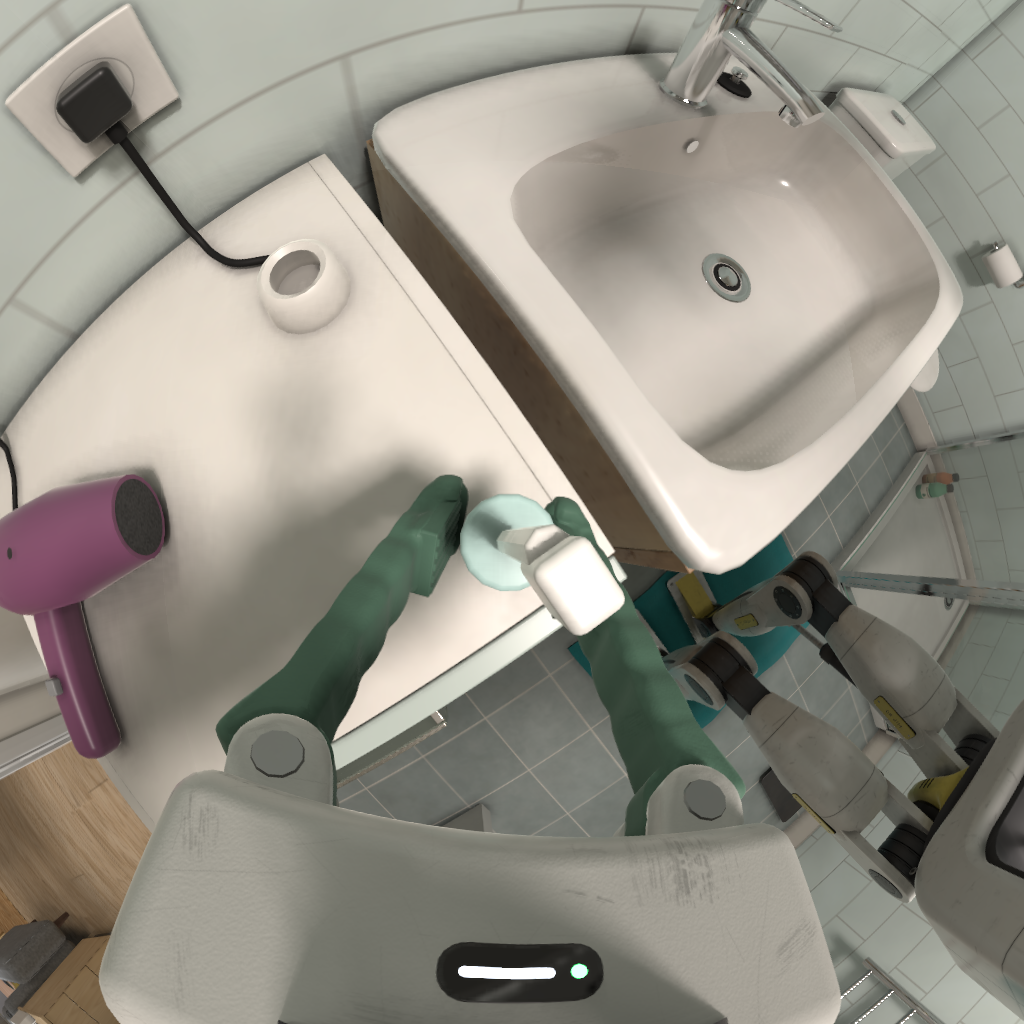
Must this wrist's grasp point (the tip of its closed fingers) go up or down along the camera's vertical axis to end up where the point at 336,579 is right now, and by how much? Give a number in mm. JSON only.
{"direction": "down", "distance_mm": 35}

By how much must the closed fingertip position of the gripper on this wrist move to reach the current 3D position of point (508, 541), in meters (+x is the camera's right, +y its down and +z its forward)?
(0.004, 0.001, -0.083)

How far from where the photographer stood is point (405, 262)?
0.853ft

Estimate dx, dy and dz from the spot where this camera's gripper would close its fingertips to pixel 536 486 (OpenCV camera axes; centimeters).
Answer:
(1.9, -2.0, 8.5)

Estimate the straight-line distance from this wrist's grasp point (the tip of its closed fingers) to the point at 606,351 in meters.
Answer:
0.139

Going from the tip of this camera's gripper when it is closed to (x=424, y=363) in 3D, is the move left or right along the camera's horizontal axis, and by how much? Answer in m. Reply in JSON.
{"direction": "left", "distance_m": 0.049}

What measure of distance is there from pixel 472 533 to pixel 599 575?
0.068m

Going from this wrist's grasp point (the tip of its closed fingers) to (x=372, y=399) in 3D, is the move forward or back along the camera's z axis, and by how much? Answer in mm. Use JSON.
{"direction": "forward", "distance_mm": 77}

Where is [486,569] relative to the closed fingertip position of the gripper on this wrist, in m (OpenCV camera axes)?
(-0.003, 0.012, -0.050)

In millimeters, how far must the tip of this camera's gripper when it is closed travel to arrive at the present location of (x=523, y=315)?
143

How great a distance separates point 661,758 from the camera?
0.082 m

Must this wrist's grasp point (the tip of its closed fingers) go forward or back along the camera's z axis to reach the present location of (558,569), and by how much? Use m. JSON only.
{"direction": "back", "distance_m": 0.114}

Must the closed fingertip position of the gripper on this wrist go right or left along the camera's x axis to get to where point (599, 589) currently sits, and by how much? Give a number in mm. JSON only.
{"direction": "right", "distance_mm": 17}

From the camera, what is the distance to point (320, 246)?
0.222m

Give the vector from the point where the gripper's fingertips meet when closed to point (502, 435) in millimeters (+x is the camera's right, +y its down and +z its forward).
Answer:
(-1, -50, 85)

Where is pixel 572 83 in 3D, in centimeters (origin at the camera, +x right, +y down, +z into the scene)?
(5.4, -38.0, 26.4)

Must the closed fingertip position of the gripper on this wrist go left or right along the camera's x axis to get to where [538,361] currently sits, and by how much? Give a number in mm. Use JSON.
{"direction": "right", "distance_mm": 22}

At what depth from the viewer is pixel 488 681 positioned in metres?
1.058
